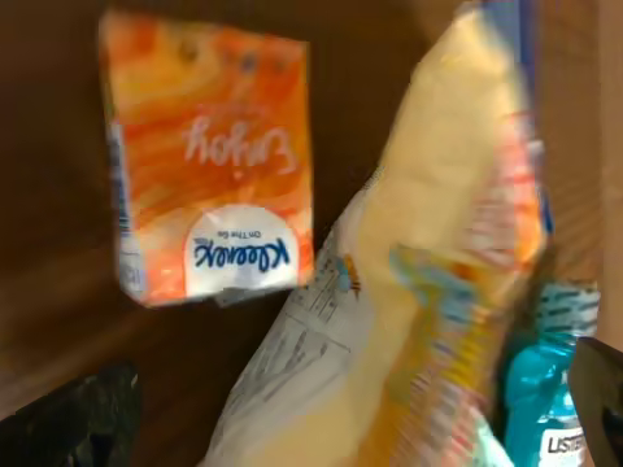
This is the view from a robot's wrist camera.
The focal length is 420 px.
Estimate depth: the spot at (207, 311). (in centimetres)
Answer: 15.0 cm
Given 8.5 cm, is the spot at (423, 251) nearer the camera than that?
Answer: no
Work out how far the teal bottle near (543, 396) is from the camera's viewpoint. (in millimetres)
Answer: 235 mm
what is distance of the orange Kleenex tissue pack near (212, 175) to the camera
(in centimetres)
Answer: 11.8 cm
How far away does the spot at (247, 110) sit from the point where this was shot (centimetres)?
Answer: 12.4 cm
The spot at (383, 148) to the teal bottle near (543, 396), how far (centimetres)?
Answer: 17.5 cm
